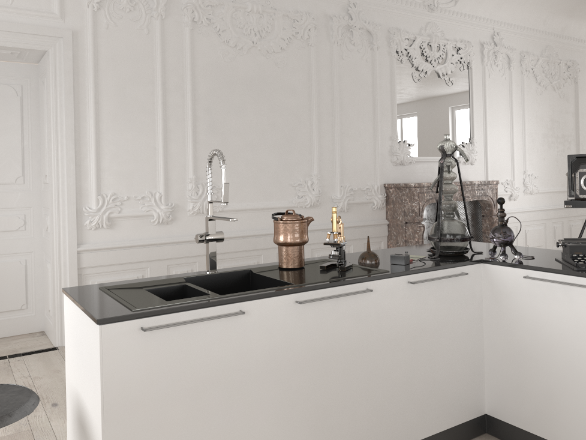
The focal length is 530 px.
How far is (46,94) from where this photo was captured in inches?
172

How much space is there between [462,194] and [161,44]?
123 inches

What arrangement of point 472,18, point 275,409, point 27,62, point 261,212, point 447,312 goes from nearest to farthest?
point 275,409 → point 447,312 → point 27,62 → point 261,212 → point 472,18

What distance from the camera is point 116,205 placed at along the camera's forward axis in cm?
459

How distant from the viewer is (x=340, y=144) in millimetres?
5889

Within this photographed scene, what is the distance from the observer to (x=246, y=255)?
17.4 feet

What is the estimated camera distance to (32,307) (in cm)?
481

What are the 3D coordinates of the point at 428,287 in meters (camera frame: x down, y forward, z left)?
(0.32, 2.52, -0.63)

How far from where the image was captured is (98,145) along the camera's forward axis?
447 cm

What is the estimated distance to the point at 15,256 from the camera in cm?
471

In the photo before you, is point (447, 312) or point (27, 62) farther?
point (27, 62)

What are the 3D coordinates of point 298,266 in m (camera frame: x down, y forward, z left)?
(0.22, 2.59, -0.03)

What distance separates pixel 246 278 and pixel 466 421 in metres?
1.29

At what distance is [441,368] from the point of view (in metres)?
2.59

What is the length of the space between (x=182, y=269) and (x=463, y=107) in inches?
171

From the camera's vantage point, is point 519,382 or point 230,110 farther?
point 230,110

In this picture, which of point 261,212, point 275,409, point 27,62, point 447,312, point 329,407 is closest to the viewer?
point 275,409

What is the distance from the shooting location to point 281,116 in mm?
5445

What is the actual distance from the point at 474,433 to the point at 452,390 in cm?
30

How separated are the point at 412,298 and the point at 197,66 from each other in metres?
3.37

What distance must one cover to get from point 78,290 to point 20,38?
2880 mm

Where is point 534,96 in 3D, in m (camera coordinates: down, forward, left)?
(-1.84, 7.81, -3.59)

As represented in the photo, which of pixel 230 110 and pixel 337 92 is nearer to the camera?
pixel 230 110
